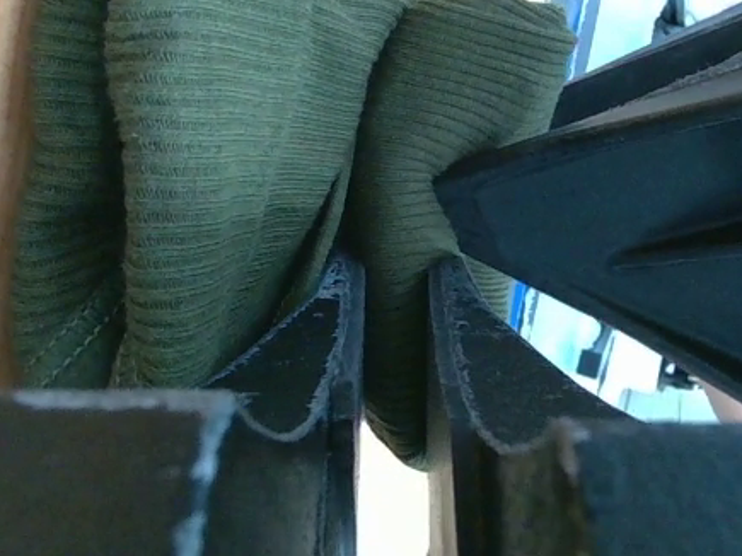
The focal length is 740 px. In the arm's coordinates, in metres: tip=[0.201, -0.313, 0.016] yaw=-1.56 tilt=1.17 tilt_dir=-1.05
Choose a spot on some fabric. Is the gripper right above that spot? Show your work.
Fabric: at (263, 96)
Spot straight below the gripper: (398, 257)
Gap right in the picture ≈ -0.046 m
Gap up in the picture ≈ 0.049 m
Picture right, in the arm's axes = (cos(yaw), sin(yaw)) = (cos(-1.56), sin(-1.56)) = (0.011, -1.000)
Picture up, in the arm's axes = (-sin(yaw), cos(yaw)) = (1.000, 0.011)
Move = gap right × picture right + gap up × picture up = -0.046 × (0.011, -1.000) + 0.049 × (1.000, 0.011) = (0.048, 0.047) m
New position = tip + move = (0.201, -0.313) + (0.048, 0.047) = (0.249, -0.266) m
Distance to move = √(0.048² + 0.047²) = 0.067 m
Lined up (within 0.02 m)? 0.067 ≥ 0.02, so no
